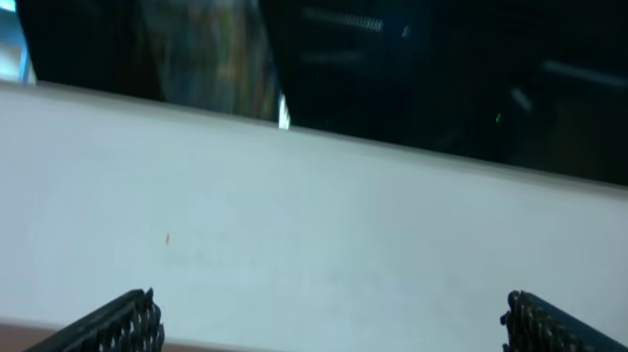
real distance pixel <201, 268> to pixel <325, 239>:
7.8 in.
pixel <535, 252> to pixel <239, 78> dist:
23.6 in.
pixel <535, 252> observed depth:
25.8 in.
true distance pixel <295, 101> to pixel <72, 120>:
13.1 in.
distance camera to pixel <478, 19>:
25.2 in.
viewer distance to pixel <295, 101>:
25.0 in.
pixel <201, 268> depth (from camera):
23.8 in.
